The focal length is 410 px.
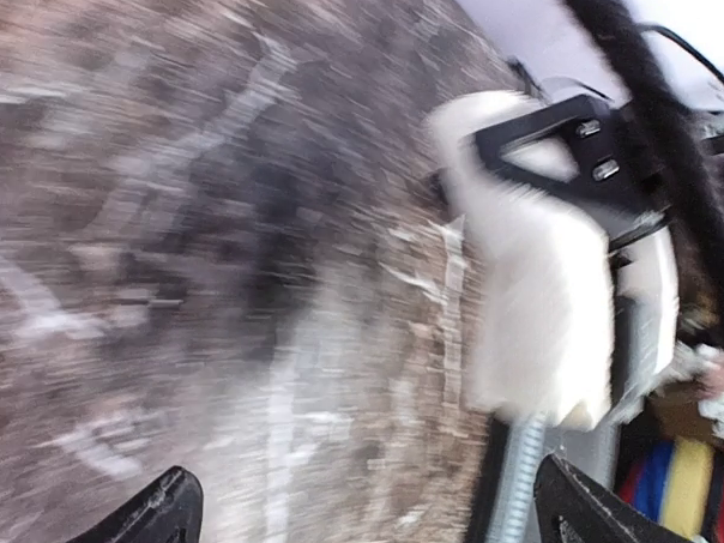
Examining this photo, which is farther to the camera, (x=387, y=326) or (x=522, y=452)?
(x=522, y=452)

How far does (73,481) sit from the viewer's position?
14.6cm

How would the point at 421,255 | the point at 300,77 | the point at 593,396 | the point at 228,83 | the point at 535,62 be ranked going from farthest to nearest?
the point at 535,62
the point at 421,255
the point at 300,77
the point at 228,83
the point at 593,396

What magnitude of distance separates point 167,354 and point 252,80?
18.7cm

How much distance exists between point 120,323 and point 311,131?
18.5 cm

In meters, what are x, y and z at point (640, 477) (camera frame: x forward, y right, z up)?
(0.750, 0.675, -0.497)

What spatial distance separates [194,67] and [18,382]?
210 millimetres

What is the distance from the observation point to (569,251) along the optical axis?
0.469ft

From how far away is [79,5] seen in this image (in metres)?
0.176

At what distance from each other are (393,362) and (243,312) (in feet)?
0.409

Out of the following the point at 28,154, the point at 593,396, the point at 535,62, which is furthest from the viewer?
the point at 535,62

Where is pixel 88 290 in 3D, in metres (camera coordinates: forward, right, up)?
(0.171, -0.134, -0.009)

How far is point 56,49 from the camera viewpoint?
167 mm

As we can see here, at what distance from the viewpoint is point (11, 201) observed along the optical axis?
0.148 m

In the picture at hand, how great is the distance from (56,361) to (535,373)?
20.9cm

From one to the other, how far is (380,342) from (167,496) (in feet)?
0.748

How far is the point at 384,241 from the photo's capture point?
12.46 inches

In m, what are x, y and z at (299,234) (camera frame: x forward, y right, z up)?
(0.264, -0.041, 0.024)

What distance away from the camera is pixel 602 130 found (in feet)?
0.522

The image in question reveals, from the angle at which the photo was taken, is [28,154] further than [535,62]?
No

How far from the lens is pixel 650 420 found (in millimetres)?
832

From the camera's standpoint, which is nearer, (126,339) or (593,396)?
(593,396)

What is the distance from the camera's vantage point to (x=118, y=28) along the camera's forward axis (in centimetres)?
19.4
